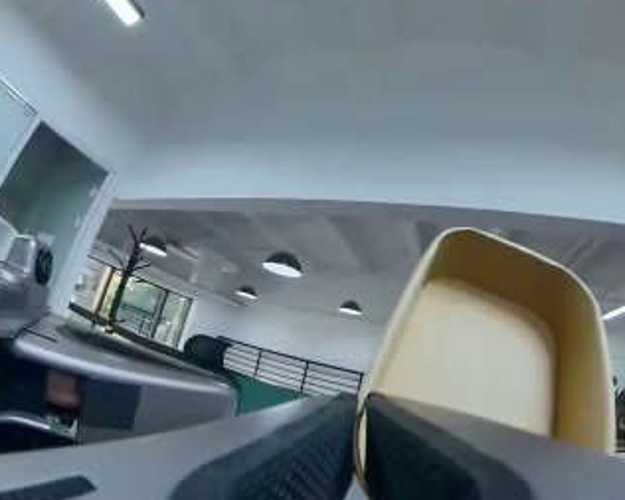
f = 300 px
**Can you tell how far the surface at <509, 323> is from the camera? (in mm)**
It's 154 mm away.

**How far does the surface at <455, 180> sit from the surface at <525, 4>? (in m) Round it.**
It's about 1.39 m.

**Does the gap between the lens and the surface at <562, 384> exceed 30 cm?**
No

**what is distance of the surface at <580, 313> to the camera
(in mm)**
I'd say 133 mm.

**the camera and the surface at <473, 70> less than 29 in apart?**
No

